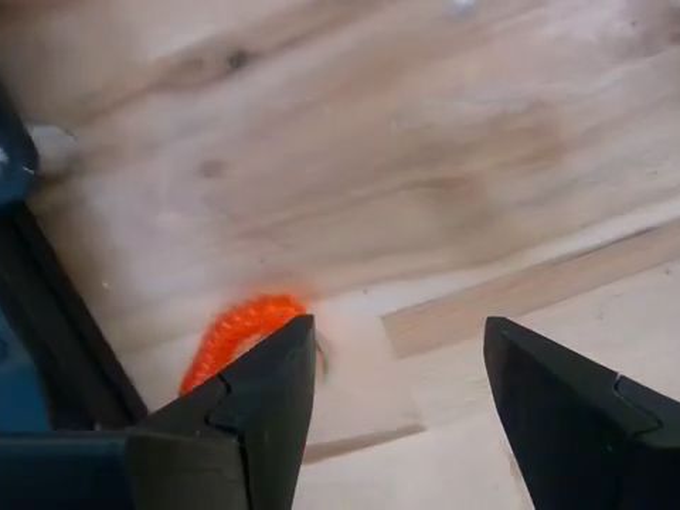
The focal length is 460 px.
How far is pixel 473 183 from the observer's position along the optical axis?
12.3 cm

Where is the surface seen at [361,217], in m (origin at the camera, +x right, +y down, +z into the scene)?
(0.006, -0.010, 0.127)

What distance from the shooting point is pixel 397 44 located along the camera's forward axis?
11.3 cm

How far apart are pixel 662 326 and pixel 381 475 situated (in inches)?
3.93

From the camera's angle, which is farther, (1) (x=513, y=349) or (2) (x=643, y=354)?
(2) (x=643, y=354)

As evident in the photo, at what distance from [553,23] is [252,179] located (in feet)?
0.280

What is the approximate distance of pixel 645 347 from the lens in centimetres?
13.4

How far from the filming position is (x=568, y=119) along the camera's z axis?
0.116 m

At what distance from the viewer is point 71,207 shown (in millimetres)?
131

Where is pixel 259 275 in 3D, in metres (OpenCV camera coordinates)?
(-0.023, 0.006, 0.134)

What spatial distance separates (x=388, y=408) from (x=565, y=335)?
59 mm

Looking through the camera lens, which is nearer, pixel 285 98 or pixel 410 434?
pixel 285 98

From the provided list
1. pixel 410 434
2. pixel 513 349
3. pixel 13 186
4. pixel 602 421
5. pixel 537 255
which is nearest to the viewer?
pixel 602 421

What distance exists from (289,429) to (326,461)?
82 mm

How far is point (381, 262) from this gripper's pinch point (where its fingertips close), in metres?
0.028

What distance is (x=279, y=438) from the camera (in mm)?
75

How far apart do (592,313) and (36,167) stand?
0.499 feet

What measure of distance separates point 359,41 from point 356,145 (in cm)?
2.5

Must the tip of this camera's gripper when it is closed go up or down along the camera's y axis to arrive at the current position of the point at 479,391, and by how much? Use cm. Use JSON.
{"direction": "down", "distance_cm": 2.3}

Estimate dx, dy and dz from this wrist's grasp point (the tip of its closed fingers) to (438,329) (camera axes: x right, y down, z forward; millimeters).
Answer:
(16, 2, 27)

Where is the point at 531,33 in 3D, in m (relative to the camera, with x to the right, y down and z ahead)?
(0.047, -0.054, 0.111)

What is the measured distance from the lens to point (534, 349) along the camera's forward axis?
8.2 cm

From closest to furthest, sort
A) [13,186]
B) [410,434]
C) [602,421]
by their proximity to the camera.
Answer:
[602,421] → [13,186] → [410,434]

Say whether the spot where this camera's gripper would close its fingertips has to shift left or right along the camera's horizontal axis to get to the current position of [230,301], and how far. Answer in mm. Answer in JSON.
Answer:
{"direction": "left", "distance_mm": 46}

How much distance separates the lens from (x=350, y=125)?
0.120 meters

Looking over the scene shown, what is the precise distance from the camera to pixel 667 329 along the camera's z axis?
0.132 m

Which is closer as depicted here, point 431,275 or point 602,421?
point 602,421
